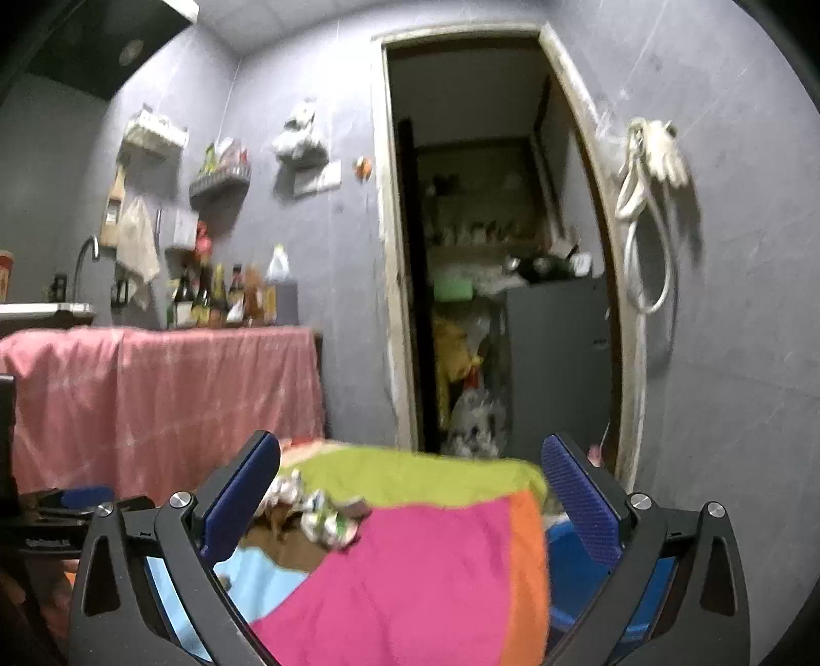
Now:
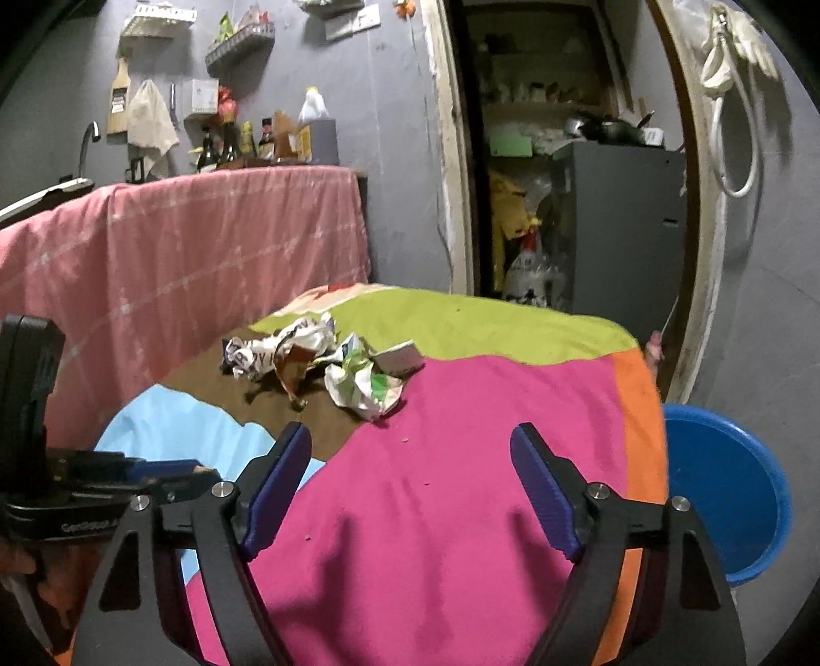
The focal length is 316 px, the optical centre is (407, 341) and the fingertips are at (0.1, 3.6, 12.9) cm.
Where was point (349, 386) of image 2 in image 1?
[320, 528]
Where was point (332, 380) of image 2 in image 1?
[307, 524]
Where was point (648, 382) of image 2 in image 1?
[533, 509]
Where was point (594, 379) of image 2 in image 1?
[494, 514]
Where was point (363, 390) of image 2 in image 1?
[330, 530]
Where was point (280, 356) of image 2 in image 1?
[270, 506]
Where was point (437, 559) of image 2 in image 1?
[390, 629]
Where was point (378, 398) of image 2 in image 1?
[341, 536]
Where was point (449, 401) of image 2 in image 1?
[391, 536]
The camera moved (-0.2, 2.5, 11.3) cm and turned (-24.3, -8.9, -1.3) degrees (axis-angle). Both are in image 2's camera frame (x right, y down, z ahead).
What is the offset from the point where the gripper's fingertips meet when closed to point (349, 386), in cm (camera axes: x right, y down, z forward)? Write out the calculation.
Match in image 1: (320, 528)
Lens distortion: too large to triangulate
Estimated depth ≈ 20.9 cm
Right of the camera = (x − centre x) × depth / focal length = (349 − 407) × 20.9 / 316 = -3.8 cm
Down from the camera = (y − centre y) × depth / focal length = (386 − 341) × 20.9 / 316 = 3.0 cm
Offset = (right, down, depth) − fingertips = (-3.8, 3.0, 20.9) − (0.1, 3.6, 12.9) = (-3.9, -0.6, 8.0) cm
Between the fingers? no
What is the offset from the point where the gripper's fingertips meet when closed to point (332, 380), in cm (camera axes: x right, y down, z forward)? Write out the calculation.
Match in image 1: (307, 524)
Lens distortion: too large to triangulate
Estimated depth ≈ 22.5 cm
Right of the camera = (x − centre x) × depth / focal length = (332 − 407) × 22.5 / 316 = -5.3 cm
Down from the camera = (y − centre y) × depth / focal length = (380 − 341) × 22.5 / 316 = 2.8 cm
Offset = (right, down, depth) − fingertips = (-5.3, 2.8, 22.5) − (0.1, 3.6, 12.9) = (-5.4, -0.8, 9.6) cm
Between the fingers? no
